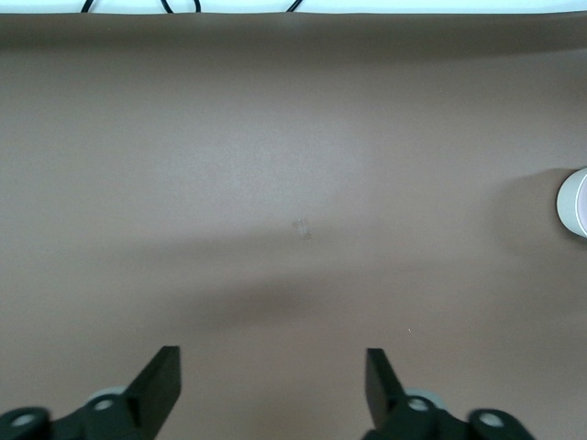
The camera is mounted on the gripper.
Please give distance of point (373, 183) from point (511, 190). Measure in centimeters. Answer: Around 20.6 centimeters.
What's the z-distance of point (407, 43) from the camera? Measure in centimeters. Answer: Around 47.7 centimeters.
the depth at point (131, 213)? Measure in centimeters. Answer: Around 45.0 centimeters.
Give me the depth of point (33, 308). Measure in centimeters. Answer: Around 44.5 centimeters.
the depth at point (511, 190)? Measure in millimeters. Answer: Around 509 millimeters.
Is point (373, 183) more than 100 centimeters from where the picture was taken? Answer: No.
